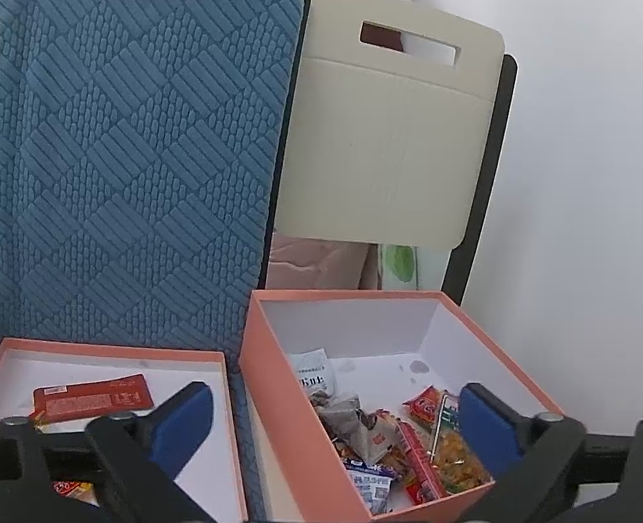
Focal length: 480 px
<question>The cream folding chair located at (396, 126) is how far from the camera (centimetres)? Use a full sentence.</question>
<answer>The estimated depth of the cream folding chair located at (396, 126) from the camera is 61.6 centimetres.</answer>
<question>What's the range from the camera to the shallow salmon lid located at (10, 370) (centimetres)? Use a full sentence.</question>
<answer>From the viewpoint of this photo, the shallow salmon lid located at (10, 370) is 53.6 centimetres away.</answer>
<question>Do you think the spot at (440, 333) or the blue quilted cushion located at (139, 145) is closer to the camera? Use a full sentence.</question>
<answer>Of the spot at (440, 333) and the blue quilted cushion located at (139, 145), the camera is closer to the blue quilted cushion located at (139, 145).</answer>
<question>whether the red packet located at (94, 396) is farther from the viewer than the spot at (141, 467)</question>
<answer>yes</answer>
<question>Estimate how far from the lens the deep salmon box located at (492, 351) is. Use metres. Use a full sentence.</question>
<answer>Relative to the camera, the deep salmon box located at (492, 351) sits at a depth of 0.631 metres.</answer>
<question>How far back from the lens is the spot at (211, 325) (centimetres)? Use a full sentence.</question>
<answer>The spot at (211, 325) sits 63.7 centimetres from the camera.</answer>
